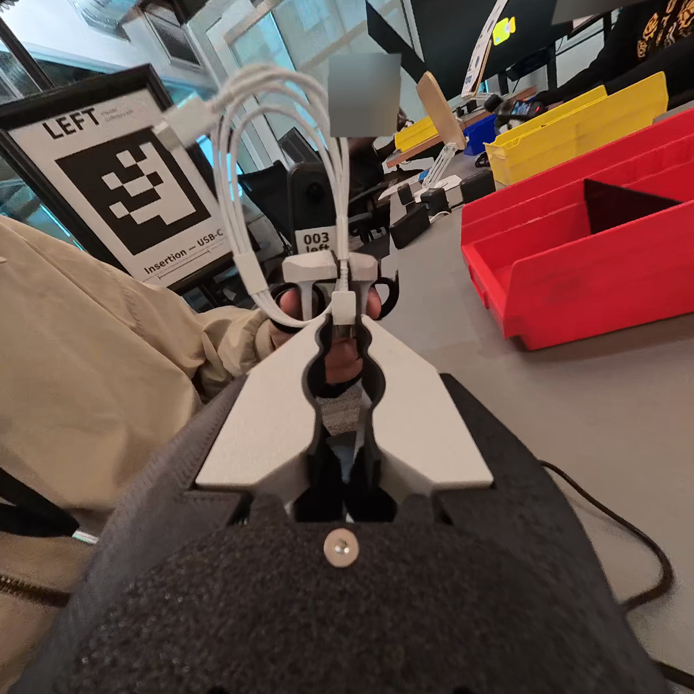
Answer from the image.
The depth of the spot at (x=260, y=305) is 14.2 centimeters.
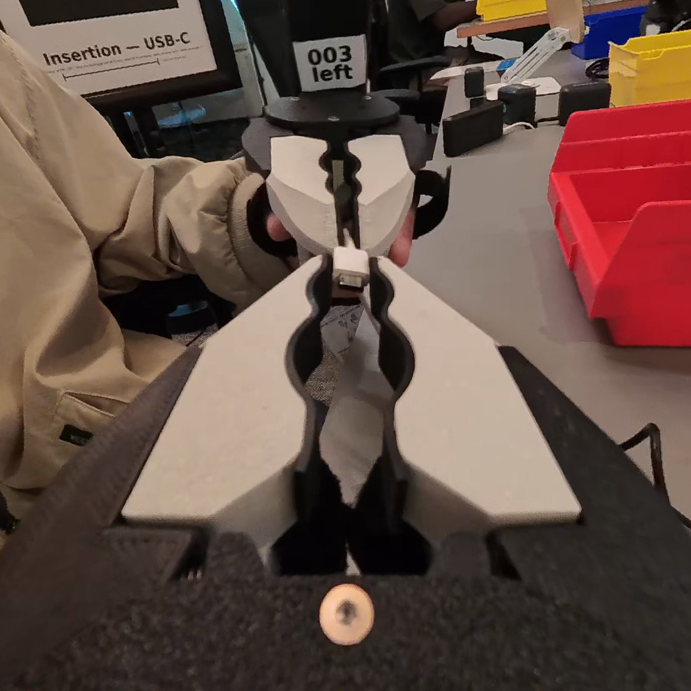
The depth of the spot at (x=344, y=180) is 20.8 centimeters.
